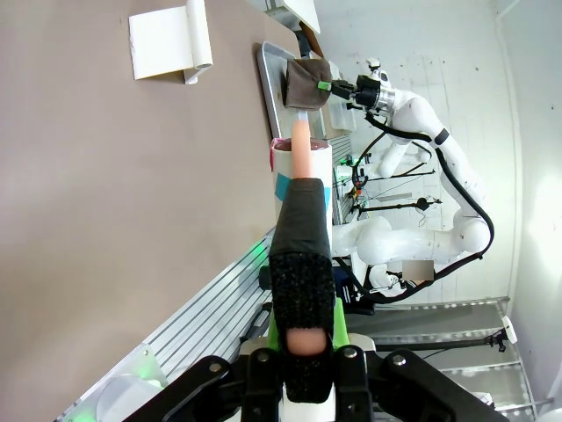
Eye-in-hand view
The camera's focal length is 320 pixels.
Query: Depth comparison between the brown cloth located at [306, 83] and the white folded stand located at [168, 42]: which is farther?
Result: The brown cloth, by depth.
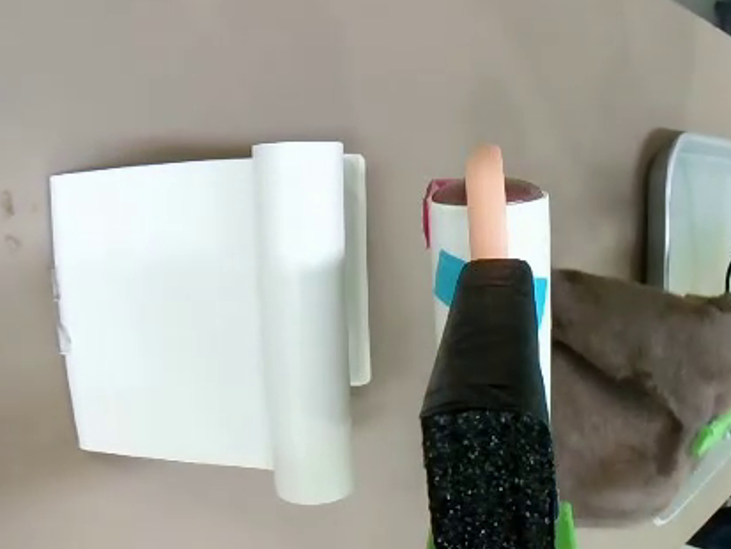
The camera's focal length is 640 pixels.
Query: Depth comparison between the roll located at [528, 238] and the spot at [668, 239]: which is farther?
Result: The spot at [668, 239], by depth.
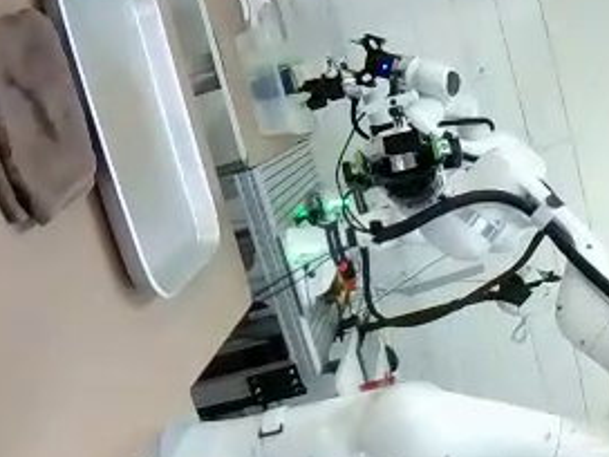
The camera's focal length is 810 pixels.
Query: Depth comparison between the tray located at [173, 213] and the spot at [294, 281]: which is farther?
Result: The spot at [294, 281], by depth.
